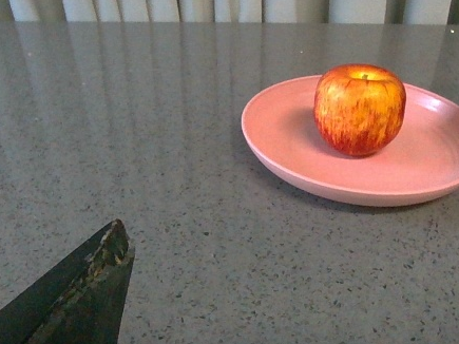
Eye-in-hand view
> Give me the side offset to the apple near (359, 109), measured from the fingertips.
right by 63 mm
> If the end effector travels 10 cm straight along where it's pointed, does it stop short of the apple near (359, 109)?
yes
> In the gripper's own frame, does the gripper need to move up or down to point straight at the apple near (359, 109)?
down
